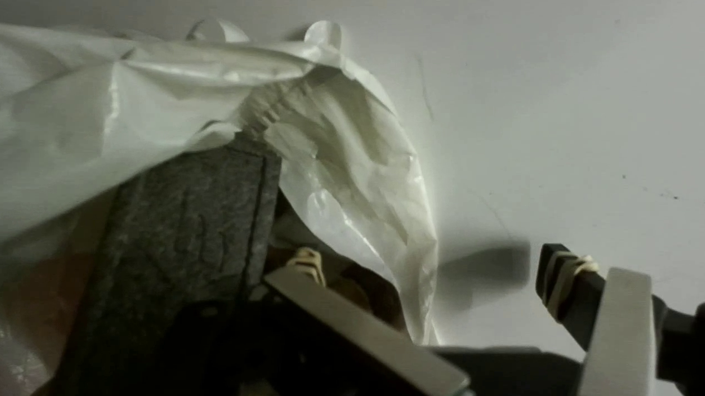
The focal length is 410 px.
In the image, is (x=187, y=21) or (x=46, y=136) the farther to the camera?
(x=187, y=21)

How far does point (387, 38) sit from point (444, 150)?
0.051 meters

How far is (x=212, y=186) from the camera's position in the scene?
0.477 ft

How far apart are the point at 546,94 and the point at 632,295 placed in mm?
76

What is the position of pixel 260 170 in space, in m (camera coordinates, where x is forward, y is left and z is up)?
(0.155, 0.035, 0.011)

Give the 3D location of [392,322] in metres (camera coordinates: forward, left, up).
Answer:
(0.179, -0.017, -0.055)

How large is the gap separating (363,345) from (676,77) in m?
0.135

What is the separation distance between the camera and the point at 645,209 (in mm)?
147

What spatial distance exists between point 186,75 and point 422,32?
92mm

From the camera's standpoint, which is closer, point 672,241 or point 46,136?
point 46,136

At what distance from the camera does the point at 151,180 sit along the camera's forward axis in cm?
13.8

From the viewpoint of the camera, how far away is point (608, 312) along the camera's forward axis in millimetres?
100

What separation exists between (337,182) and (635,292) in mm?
108

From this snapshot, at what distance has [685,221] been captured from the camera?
0.143 m

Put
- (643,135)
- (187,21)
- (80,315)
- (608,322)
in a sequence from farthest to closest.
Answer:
(187,21)
(643,135)
(80,315)
(608,322)

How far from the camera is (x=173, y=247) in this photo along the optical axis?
13.3 centimetres

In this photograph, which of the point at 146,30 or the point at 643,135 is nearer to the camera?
the point at 643,135

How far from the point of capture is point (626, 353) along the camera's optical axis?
0.277ft

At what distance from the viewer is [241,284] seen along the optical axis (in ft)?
0.450

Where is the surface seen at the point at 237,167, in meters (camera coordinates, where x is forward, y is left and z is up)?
(0.151, 0.042, 0.011)

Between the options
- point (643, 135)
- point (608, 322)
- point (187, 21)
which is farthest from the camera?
point (187, 21)

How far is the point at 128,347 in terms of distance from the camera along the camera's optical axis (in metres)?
0.120

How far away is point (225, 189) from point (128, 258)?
0.038 metres
